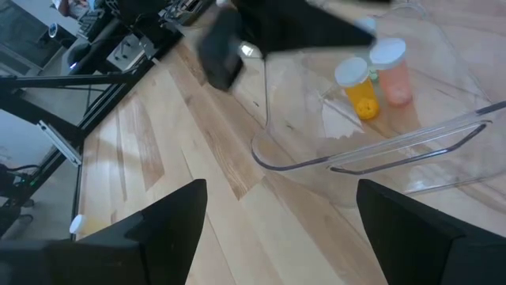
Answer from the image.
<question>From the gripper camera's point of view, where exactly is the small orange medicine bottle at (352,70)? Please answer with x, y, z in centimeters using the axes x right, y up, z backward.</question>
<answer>[8.2, 6.4, -21.9]</answer>
